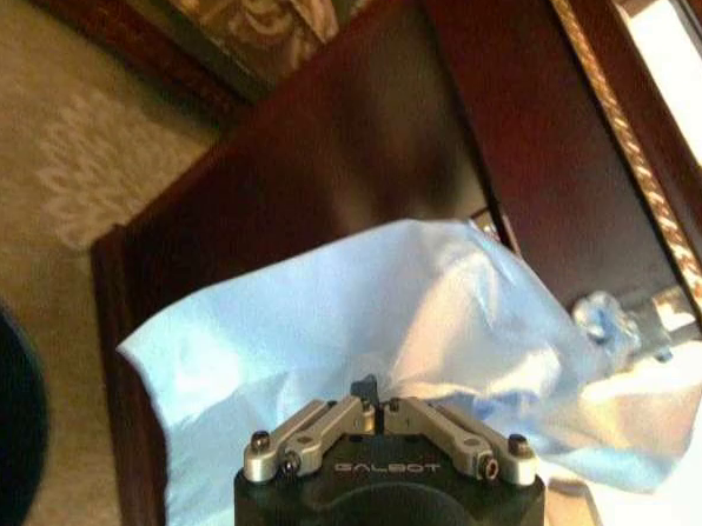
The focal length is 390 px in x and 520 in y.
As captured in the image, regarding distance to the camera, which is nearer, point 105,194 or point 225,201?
point 225,201

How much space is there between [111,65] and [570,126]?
94.8 cm

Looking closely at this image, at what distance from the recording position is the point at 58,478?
0.545 m

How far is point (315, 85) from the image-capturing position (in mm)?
554

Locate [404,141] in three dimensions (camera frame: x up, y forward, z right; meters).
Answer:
(0.118, 0.497, 0.069)

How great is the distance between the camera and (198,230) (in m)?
0.603

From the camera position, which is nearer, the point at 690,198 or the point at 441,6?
the point at 690,198

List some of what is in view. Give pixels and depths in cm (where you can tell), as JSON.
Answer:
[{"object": "bag", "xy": [375, 295]}, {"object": "bin", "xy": [0, 425], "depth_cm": 35.1}]

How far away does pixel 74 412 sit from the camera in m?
0.591

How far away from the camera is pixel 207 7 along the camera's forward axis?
730 millimetres

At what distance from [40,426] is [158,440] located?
27.1 centimetres

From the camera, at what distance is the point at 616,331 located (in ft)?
1.213

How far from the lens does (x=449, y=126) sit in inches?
18.76

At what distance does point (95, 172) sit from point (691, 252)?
93.7cm

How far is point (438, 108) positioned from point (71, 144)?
69.7 centimetres

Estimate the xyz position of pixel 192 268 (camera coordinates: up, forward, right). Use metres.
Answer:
(-0.007, 0.601, -0.248)

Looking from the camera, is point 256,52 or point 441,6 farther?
point 256,52

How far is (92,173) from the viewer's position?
75.9cm
